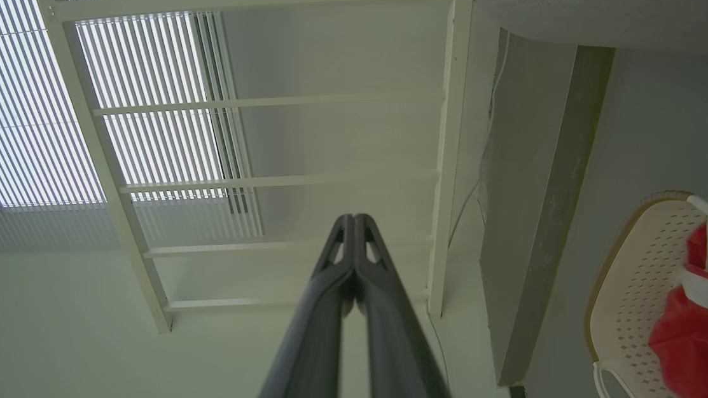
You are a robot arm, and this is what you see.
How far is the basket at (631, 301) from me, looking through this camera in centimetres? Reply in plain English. The camera is separated from the basket at (631, 301) by 43.6 centimeters.
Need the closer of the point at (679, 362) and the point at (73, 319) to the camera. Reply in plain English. Looking at the point at (679, 362) and the point at (73, 319), what sits nearer the lens is the point at (679, 362).
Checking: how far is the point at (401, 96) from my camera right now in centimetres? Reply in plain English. In this image, the depth of the point at (401, 96) is roughly 71.5 centimeters.
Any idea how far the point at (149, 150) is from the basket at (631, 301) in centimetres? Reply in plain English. The real-world distance between the point at (149, 150) and the basket at (631, 301) is approximately 118.5 centimeters.
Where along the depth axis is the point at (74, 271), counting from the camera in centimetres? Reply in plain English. The camera is separated from the point at (74, 271) by 109.6 centimeters.
